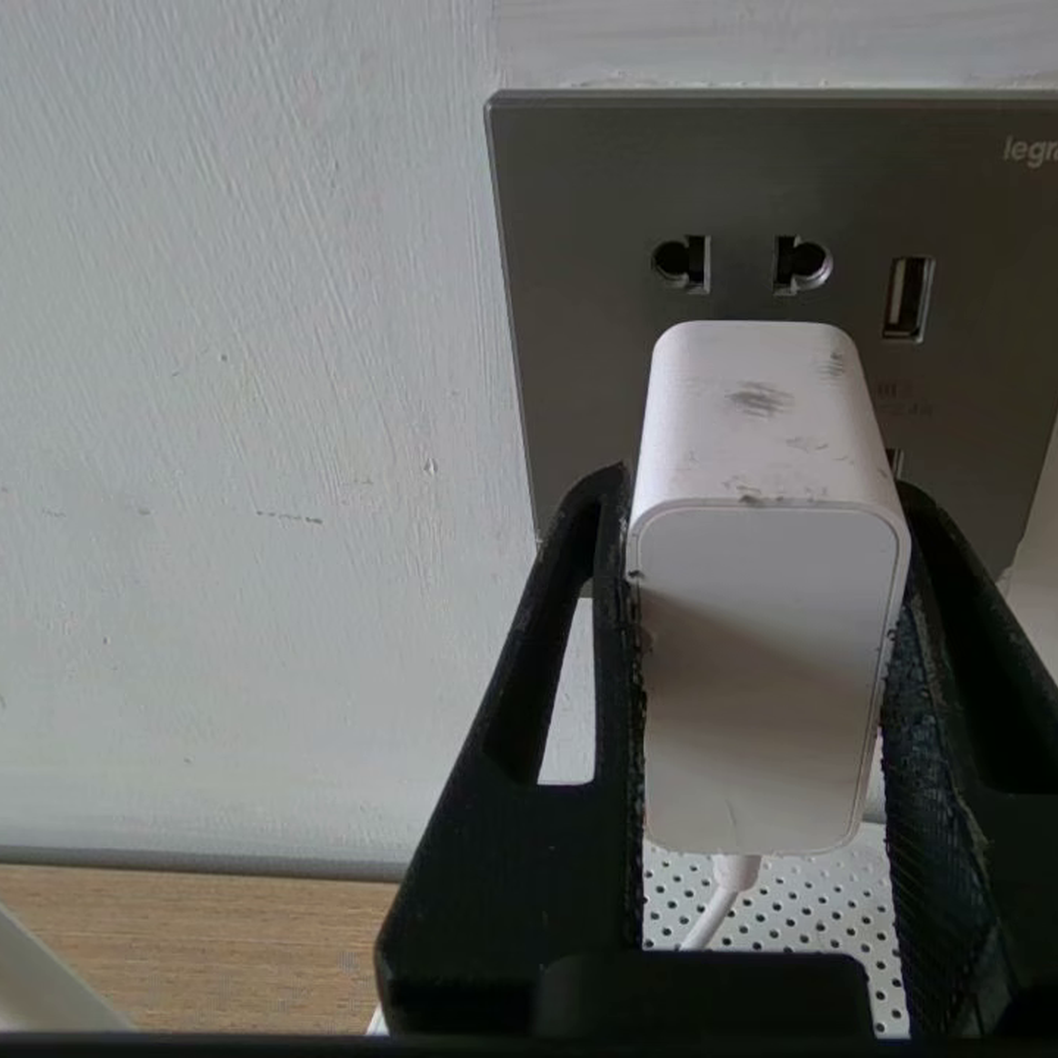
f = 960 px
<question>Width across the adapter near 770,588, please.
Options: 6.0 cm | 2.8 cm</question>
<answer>2.8 cm</answer>
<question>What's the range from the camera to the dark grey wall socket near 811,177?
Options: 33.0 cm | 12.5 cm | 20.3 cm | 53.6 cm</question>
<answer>12.5 cm</answer>
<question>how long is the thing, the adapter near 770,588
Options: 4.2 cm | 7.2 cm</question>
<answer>7.2 cm</answer>
